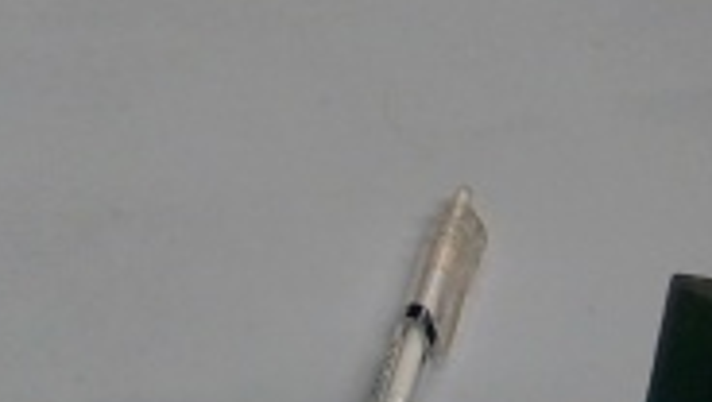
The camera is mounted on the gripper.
estimated depth of the spot at x=466, y=303 (centimetres): 23.5
the spot at x=659, y=226 depth (centimetres): 27.8
distance to the spot at x=481, y=44 minus distance to the spot at x=75, y=334 (centimetres): 13.5
viewer distance to the spot at x=470, y=83 (centimetres): 31.1
the spot at x=640, y=396 range from camera (centimetres): 22.6
